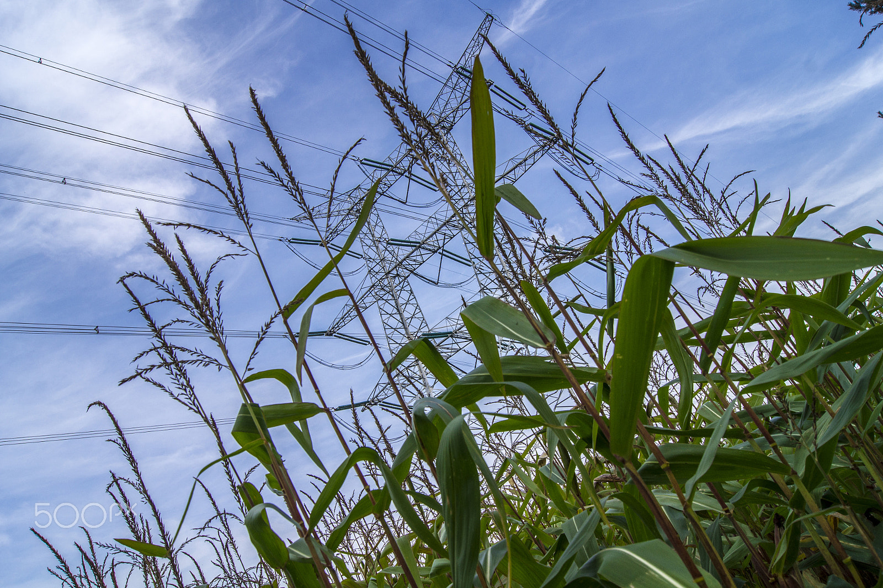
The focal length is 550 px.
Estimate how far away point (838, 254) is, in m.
0.813
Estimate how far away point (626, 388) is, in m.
0.908
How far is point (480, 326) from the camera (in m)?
1.115
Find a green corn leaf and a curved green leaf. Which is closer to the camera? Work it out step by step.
Green corn leaf: at (481, 157), depth ≈ 105.4 cm
Curved green leaf: at (635, 345), depth ≈ 88.8 cm
Comparison: 88.8 < 105.4
Closer to the camera: curved green leaf
